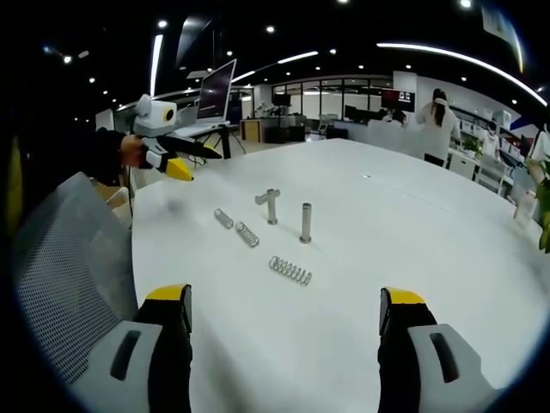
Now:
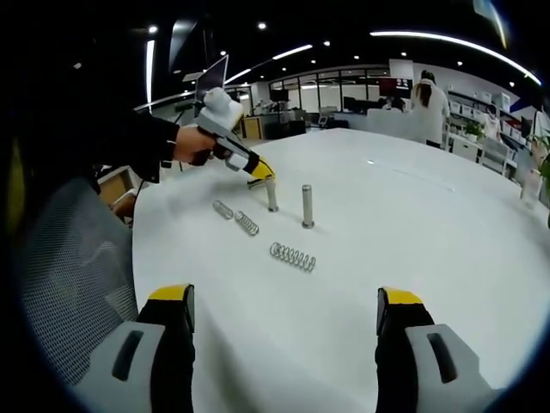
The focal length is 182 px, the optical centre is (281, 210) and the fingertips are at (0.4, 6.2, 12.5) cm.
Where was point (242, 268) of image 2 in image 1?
[242, 279]
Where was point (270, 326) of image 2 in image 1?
[267, 337]
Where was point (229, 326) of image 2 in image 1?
[227, 336]
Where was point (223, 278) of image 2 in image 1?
[223, 288]
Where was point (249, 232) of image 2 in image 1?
[249, 243]
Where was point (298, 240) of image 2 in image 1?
[296, 254]
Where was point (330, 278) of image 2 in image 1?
[325, 294]
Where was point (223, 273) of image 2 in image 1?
[222, 283]
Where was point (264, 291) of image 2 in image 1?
[262, 302]
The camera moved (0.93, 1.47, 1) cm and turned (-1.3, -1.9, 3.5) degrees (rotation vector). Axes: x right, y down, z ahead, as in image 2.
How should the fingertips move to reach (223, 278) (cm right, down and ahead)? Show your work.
Match in image 1: (223, 288)
Lens distortion: too large to triangulate
Depth by eye ≈ 18.3 cm
Right of the camera ≈ -6.3 cm
Down from the camera ≈ 7.5 cm
Offset = (right, down, depth) - fingertips = (-6.3, 7.5, 18.3) - (0.4, 6.2, 12.5) = (-6.7, 1.3, 5.8) cm
Is that point where the fingertips would close? no
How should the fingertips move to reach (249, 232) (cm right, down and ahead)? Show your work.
Match in image 1: (249, 243)
Lens distortion: small
Without the rotation = (249, 243) rotated by (1.3, 1.9, -3.5) degrees = (257, 240)
Disparity in x = 257 - 249 = 8 px, too small to triangulate
Depth by eye ≈ 24.9 cm
Right of the camera ≈ -4.5 cm
Down from the camera ≈ 3.1 cm
Offset = (right, down, depth) - fingertips = (-4.5, 3.1, 24.9) - (0.4, 6.2, 12.5) = (-4.9, -3.1, 12.4) cm
Is that point where the fingertips would close? no
